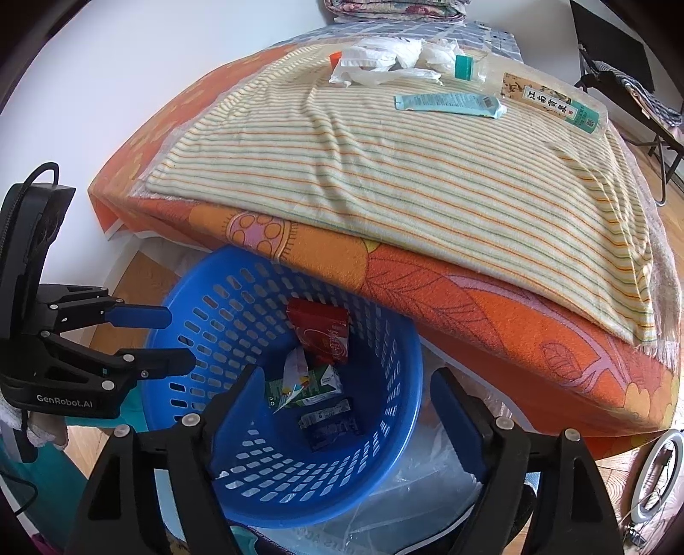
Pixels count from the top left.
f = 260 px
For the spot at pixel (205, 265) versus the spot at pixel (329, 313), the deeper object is the spot at pixel (329, 313).
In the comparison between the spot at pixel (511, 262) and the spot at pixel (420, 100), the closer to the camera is the spot at pixel (511, 262).
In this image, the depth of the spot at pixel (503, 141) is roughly 16.0 cm.
